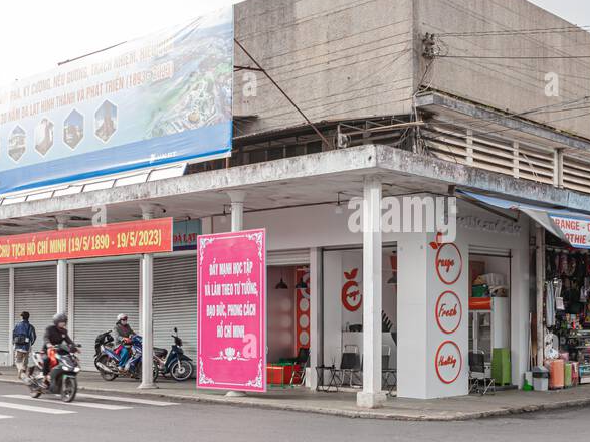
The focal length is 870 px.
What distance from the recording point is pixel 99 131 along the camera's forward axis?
2395 cm

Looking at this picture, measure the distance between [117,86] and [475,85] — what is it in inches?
378

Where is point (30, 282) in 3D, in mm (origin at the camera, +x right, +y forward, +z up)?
(-8555, 29652, -2049)

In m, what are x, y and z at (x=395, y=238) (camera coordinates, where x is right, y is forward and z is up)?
(2.04, 17.48, -0.35)

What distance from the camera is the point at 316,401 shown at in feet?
53.9

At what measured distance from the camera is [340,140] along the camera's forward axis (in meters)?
18.6

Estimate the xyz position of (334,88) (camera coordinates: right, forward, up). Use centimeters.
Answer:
(89, 1950, 293)

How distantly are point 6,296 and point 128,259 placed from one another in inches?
299

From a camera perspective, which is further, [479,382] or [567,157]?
[567,157]

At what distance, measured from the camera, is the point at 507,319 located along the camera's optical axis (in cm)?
1904

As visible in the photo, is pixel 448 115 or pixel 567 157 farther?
pixel 567 157

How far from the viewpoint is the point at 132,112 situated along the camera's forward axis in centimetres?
2265

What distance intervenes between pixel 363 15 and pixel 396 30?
112 cm

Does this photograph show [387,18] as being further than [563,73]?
No

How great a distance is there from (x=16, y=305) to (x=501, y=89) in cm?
1862

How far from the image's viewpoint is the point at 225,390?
18748mm

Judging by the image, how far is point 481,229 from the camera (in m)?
17.9

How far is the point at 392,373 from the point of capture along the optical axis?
60.9ft

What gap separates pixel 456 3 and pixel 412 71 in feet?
7.66

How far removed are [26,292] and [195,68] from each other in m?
12.8

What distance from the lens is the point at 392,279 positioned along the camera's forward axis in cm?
1982
